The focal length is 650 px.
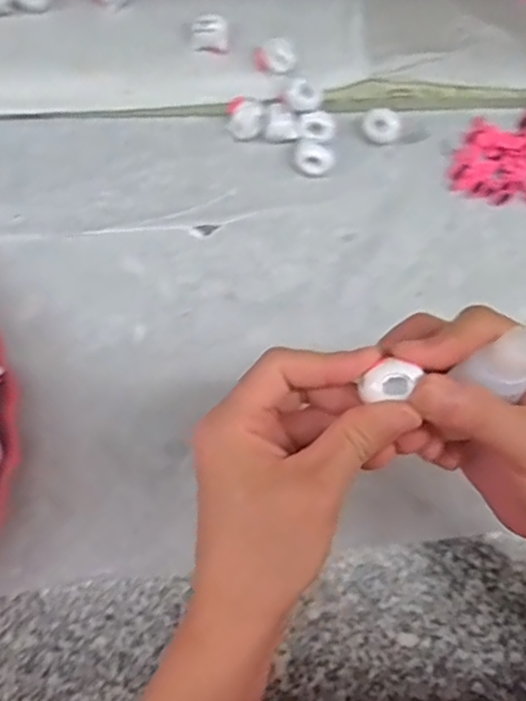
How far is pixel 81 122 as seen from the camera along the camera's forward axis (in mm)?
421

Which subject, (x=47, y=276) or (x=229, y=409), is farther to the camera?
(x=47, y=276)

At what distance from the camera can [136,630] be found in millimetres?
348

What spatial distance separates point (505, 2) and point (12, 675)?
53.5cm

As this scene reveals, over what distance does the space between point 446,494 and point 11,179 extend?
329mm

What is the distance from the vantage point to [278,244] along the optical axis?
0.42 meters

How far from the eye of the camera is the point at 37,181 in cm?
40.6

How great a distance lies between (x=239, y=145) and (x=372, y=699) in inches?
13.54

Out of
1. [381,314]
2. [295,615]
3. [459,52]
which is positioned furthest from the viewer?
[459,52]

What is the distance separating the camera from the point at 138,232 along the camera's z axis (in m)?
0.41

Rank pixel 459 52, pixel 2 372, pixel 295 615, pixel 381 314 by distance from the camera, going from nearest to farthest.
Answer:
pixel 2 372
pixel 295 615
pixel 381 314
pixel 459 52

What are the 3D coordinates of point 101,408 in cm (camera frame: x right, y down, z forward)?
(-9.6, 3.5, 37.3)

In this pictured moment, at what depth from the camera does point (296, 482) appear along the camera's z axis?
0.25m

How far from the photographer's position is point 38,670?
13.19 inches

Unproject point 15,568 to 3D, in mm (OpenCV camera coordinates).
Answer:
(-137, 121, 341)

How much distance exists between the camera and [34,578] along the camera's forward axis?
0.34m

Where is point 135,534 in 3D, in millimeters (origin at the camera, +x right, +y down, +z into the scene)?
(-74, 105, 362)

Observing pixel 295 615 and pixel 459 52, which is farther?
pixel 459 52

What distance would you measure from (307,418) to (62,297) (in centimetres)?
18.6

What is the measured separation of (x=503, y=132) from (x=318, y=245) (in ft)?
0.50

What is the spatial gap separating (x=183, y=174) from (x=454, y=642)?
32.4 centimetres

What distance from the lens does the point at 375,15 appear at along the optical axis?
450 mm
